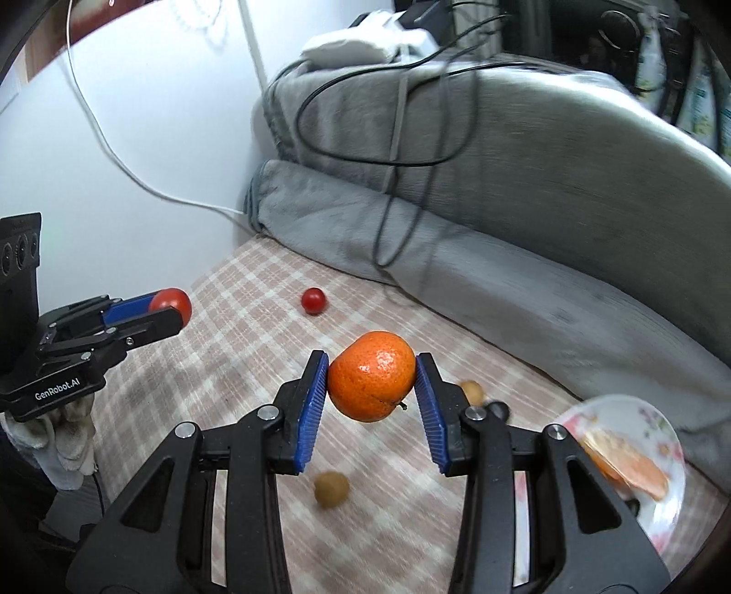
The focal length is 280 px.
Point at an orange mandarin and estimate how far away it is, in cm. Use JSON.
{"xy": [371, 381], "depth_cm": 10.1}
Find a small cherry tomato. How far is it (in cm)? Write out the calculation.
Position in the image: (313, 301)
Edge pixels: (305, 290), (322, 312)
Span in pixels = √((322 - 305)² + (312 - 290)²) = 28 px
True span ≈ 2.7 cm
Distance = focal length × true span / span in pixels = 280 × 2.7 / 28 = 27.0 cm
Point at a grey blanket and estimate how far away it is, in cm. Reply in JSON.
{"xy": [525, 219], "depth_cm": 19.0}
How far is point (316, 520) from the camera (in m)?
0.149
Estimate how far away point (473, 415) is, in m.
0.077
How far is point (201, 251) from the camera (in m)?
0.357
